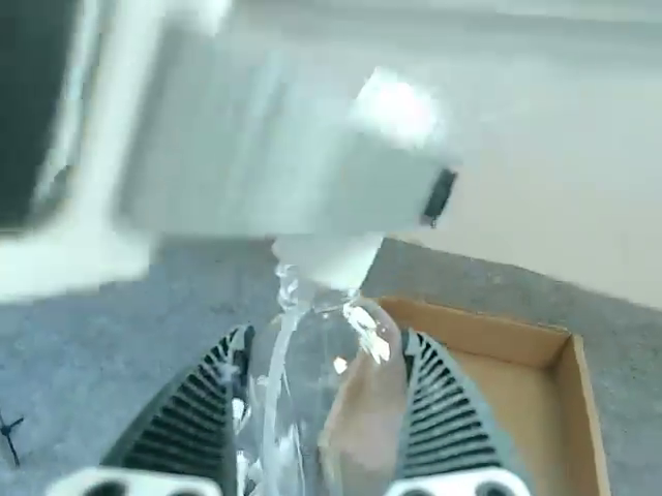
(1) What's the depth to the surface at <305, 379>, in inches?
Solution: Around 4.4 in.
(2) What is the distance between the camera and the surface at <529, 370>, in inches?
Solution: Around 14.5 in.
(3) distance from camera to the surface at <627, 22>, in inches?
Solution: Around 13.7 in.
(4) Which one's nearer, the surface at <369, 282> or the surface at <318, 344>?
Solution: The surface at <318, 344>.
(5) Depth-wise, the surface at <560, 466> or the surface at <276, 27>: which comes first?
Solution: The surface at <560, 466>.
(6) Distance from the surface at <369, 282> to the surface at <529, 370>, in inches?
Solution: Around 6.6 in.
